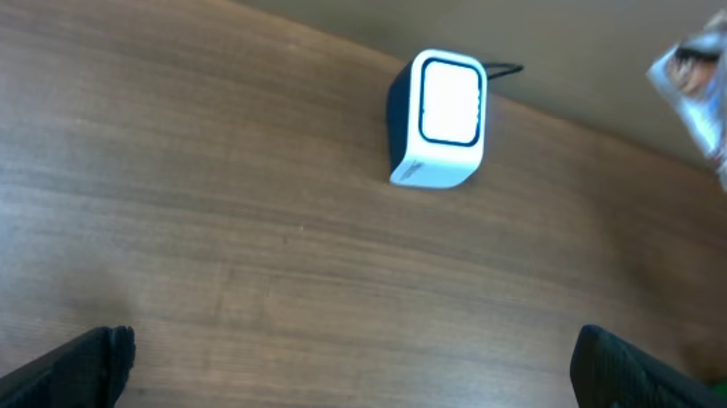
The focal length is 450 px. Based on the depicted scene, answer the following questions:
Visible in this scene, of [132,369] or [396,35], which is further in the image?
[396,35]

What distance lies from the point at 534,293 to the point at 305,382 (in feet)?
0.917

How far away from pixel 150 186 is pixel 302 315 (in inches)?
6.92

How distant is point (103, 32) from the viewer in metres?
0.411

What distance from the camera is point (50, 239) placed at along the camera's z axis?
0.345 m

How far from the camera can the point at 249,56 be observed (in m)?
0.465

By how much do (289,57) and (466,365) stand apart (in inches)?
14.58

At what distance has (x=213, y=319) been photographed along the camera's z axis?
375 millimetres

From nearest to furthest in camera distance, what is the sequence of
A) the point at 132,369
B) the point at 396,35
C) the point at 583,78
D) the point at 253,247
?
the point at 132,369 < the point at 253,247 < the point at 396,35 < the point at 583,78

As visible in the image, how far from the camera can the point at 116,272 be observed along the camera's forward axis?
0.356 metres

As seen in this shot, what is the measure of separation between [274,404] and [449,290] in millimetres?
206

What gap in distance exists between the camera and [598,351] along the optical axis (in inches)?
3.48

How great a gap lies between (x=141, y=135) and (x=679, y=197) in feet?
2.380

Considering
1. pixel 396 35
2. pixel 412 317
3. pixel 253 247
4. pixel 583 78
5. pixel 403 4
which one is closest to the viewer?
pixel 253 247

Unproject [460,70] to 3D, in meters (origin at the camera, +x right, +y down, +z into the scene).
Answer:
(0.098, -0.136, 0.455)

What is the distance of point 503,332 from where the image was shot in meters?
0.485

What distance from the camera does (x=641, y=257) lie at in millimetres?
604

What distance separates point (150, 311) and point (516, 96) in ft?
1.688

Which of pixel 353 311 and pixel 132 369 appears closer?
pixel 132 369

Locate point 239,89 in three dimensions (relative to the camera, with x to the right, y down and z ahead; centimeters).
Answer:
(-12.5, -11.6, 44.9)

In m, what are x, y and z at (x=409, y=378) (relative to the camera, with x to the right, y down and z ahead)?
(0.043, 0.164, 0.428)

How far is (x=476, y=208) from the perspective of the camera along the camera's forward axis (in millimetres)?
521

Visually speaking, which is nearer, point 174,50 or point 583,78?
point 174,50
